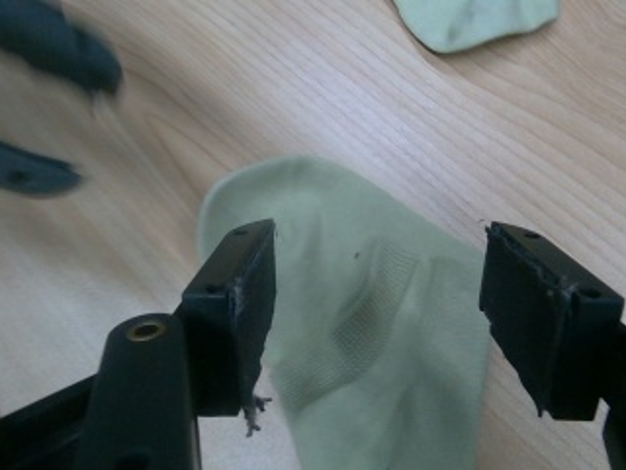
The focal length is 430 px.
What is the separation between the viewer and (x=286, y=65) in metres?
0.19

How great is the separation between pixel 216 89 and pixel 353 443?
15.2cm

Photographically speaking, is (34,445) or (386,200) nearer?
(34,445)

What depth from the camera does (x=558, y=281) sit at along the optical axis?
7.1cm

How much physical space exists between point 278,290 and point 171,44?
0.12 m

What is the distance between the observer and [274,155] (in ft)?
0.58

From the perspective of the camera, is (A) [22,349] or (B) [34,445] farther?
(A) [22,349]

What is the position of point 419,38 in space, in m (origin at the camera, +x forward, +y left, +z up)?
(0.186, -0.048, 0.088)

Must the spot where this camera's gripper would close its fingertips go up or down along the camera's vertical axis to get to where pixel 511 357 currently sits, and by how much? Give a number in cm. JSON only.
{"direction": "down", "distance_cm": 1.9}

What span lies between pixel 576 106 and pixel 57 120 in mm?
223

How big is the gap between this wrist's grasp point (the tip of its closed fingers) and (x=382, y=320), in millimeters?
51

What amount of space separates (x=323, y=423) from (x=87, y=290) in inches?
4.02

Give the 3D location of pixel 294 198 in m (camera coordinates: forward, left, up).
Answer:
(0.170, 0.007, 0.014)

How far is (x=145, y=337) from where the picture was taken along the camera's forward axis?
68 millimetres

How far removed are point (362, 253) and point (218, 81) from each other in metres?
0.10

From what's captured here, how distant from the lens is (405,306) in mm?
156

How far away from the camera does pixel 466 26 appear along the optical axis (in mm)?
182

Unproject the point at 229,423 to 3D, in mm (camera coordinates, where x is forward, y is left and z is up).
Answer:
(151, 29, -67)

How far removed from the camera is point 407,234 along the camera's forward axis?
0.16 meters

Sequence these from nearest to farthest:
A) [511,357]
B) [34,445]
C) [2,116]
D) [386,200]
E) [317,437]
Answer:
[34,445]
[511,357]
[317,437]
[386,200]
[2,116]

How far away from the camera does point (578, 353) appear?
0.224 feet

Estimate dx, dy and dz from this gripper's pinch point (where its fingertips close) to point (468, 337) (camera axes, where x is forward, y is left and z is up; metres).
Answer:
(0.040, -0.041, -0.031)

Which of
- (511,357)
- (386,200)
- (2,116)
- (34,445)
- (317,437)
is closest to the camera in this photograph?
(34,445)

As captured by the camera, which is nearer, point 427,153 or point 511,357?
point 511,357

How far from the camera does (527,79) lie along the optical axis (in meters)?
0.18

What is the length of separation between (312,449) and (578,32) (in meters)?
0.21

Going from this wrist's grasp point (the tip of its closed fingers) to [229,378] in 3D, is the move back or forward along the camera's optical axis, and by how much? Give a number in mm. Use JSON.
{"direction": "back", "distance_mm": 39}
